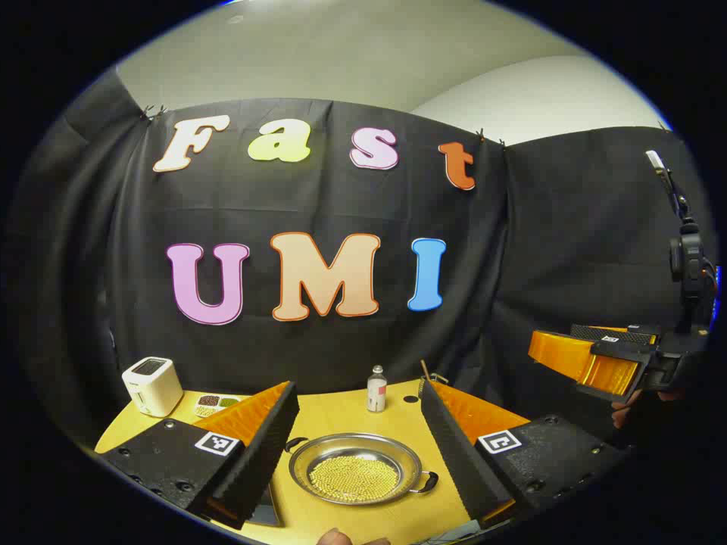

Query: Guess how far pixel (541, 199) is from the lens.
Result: ~694 mm.
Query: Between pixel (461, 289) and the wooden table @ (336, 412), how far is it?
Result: ~655 mm.
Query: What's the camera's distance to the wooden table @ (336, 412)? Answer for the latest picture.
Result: ~637 mm.
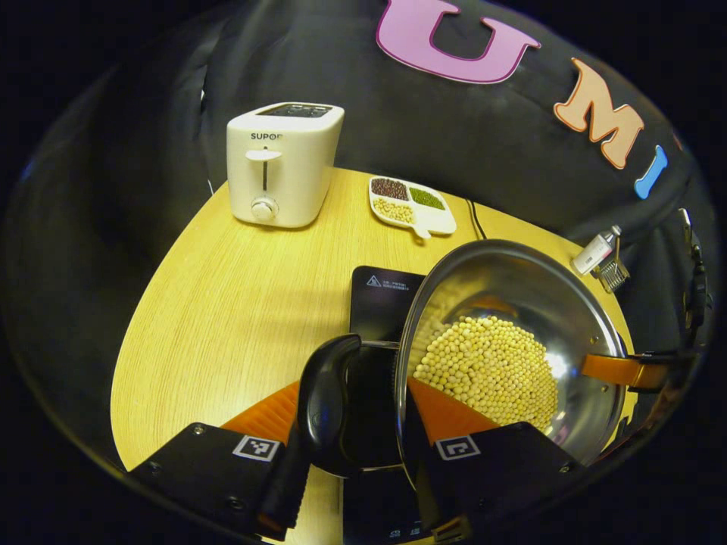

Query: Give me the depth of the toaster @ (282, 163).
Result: ~232 mm.
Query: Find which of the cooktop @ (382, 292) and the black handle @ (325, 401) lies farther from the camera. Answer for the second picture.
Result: The cooktop.
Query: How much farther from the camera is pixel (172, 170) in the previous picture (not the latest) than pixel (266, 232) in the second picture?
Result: 299 mm.
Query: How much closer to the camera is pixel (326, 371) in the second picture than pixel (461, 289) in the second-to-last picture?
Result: 754 mm.
